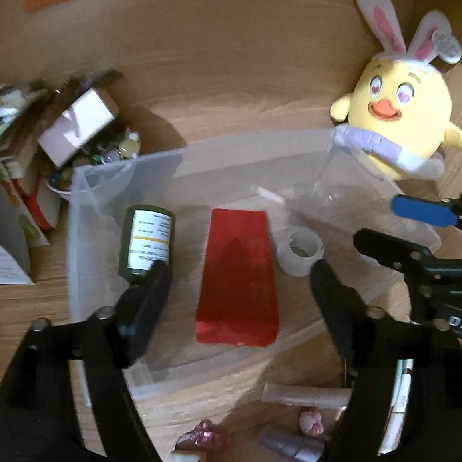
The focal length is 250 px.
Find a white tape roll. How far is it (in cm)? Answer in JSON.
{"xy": [293, 257], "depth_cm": 19.0}
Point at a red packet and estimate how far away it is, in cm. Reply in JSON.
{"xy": [237, 311], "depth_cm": 15.1}
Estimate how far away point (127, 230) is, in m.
0.162
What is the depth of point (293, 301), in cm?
19.0
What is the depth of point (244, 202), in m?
0.248
